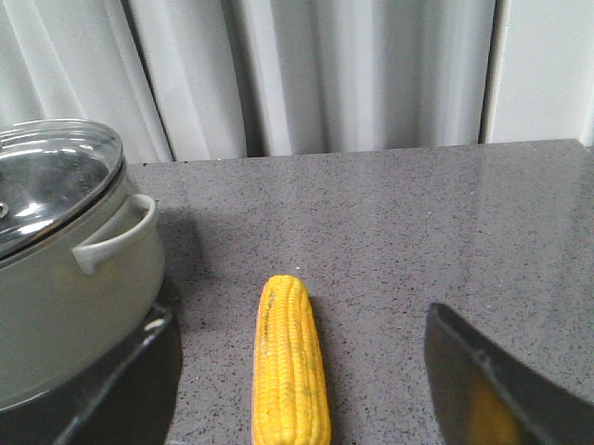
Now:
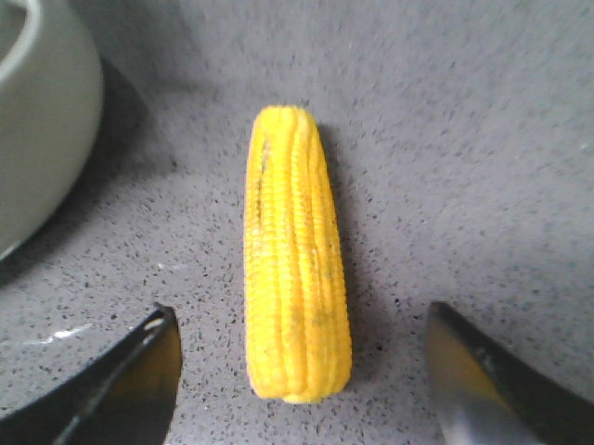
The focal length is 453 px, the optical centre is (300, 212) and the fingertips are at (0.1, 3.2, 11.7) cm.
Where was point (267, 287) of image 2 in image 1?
[270, 373]
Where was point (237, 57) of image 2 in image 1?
[253, 259]
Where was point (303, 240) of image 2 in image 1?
[295, 345]
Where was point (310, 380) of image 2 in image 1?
[299, 431]
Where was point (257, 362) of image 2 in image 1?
[260, 423]
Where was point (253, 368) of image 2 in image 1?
[257, 430]
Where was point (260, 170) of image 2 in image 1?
[267, 308]
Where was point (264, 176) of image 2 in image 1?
[270, 311]
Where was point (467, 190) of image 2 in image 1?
[412, 334]
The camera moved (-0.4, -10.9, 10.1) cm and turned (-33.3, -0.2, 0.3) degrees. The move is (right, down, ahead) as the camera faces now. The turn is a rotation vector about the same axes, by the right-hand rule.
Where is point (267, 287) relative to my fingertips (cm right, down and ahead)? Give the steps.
In image 1: (270, 373)
Lens distortion: small
Without the rotation = (270, 373) rotated by (33.3, 0.2, -0.3) degrees = (273, 101)
Disparity in y = 101 - 287 = -186 px
Pixels from centre = 101 - 212 = -111 px
Depth = (focal length · move down - pixels from centre · move ahead) / disparity = (453 · (-10.9) - (-111) · 10.1) / (-186) = (-4937.7 - (-1121.1)) / (-186) = -3816.6 / (-186) = 20.5 cm
Right of the camera = (x - centre x) · depth / focal length = (267 - 300) · 20.5 / 453 = -1.5 cm
Down from the camera = (y - centre y) · depth / focal length = (287 - 212) · 20.5 / 453 = 3.4 cm
Offset = (right, down, depth) - fingertips = (-1.5, 3.4, 20.5) - (0.1, 3.2, 11.7) = (-1.6, 0.2, 8.8) cm
Between the fingers? no
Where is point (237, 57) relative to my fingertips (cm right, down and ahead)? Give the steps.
In image 1: (253, 259)
Lens distortion: small
Without the rotation = (253, 259) rotated by (33.3, 0.2, -0.3) degrees = (249, -22)
Disparity in y = -22 - 57 = -79 px
Pixels from centre = -22 - 212 = -234 px
Depth = (focal length · move down - pixels from centre · move ahead) / disparity = (453 · (-10.9) - (-234) · 10.1) / (-79) = (-4937.7 - (-2363.4)) / (-79) = -2574.3 / (-79) = 32.6 cm
Right of the camera = (x - centre x) · depth / focal length = (237 - 300) · 32.6 / 453 = -4.5 cm
Down from the camera = (y - centre y) · depth / focal length = (57 - 212) · 32.6 / 453 = -11.2 cm
Offset = (right, down, depth) - fingertips = (-4.5, -11.2, 32.6) - (0.1, 3.2, 11.7) = (-4.6, -14.4, 20.9) cm
Between the fingers? no
